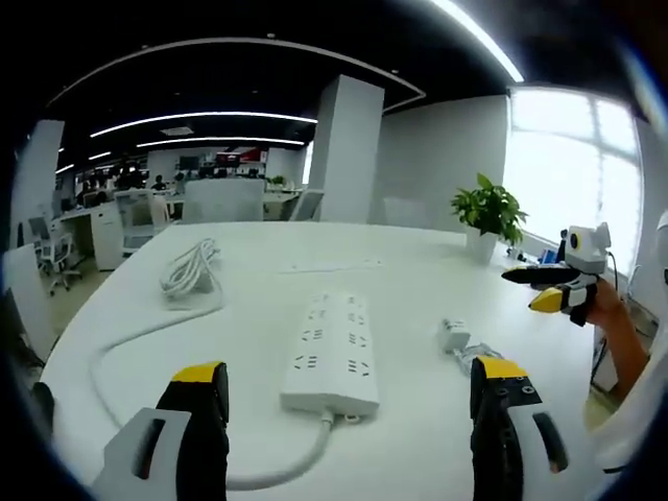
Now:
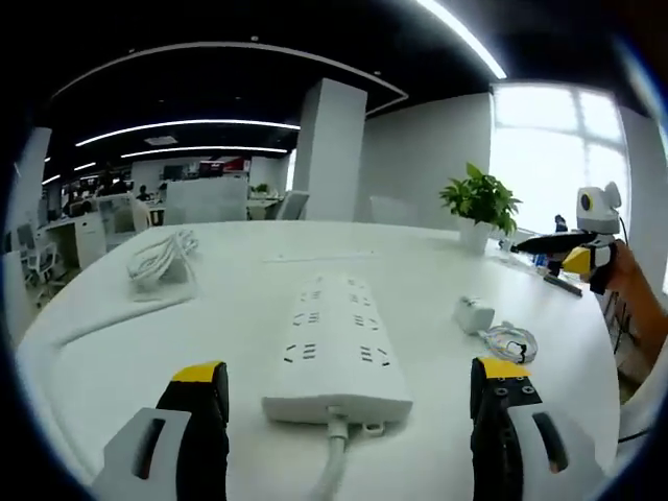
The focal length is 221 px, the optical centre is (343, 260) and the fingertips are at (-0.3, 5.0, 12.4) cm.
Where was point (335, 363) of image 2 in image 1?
[329, 372]
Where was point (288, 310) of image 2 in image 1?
[299, 325]
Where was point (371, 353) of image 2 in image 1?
[356, 365]
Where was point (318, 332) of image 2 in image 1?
[320, 347]
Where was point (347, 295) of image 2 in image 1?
[346, 314]
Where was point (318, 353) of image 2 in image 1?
[318, 363]
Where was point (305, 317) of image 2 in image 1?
[311, 334]
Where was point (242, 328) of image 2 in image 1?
[262, 337]
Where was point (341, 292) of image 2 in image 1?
[342, 311]
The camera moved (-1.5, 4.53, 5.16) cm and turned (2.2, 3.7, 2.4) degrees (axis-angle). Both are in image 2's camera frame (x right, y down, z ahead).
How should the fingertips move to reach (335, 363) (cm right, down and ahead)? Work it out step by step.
Match in image 1: (329, 372)
Lens distortion: too large to triangulate
Estimated depth ≈ 12.8 cm
Right of the camera ≈ -0.5 cm
Down from the camera ≈ 6.4 cm
Offset = (right, down, depth) − fingertips = (-0.5, 6.4, 12.8) − (-0.3, 5.0, 12.4) = (-0.2, 1.4, 0.4) cm
Between the fingers? maybe
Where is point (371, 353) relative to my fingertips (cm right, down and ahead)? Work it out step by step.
Match in image 1: (356, 365)
Lens distortion: small
Corrected for the turn = (356, 365) rotated by (-2.2, -3.7, -2.4) degrees = (346, 375)
Shift in x = 346 − 371 = -25 px
Pixels from centre = 346 − 343 = 3 px
Depth = (focal length × move right − pixels from centre × move ahead) / shift = (221 × (-1.5) − 3 × 5.16) / (-25) = (-331.5 − 15.48) / (-25) = -346.98 / (-25) = 13.9 cm
Right of the camera ≈ 1.8 cm
Down from the camera ≈ 6.2 cm
Offset = (right, down, depth) − fingertips = (1.8, 6.2, 13.9) − (-0.3, 5.0, 12.4) = (2.1, 1.2, 1.5) cm
Between the fingers? maybe
